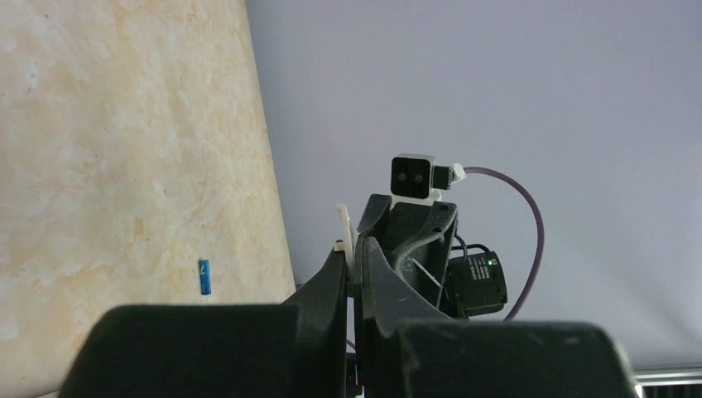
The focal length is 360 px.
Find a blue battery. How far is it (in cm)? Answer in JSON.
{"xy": [205, 285], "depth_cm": 44.1}
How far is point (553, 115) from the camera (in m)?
0.75
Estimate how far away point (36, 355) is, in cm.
23.9
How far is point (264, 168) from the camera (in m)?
0.71
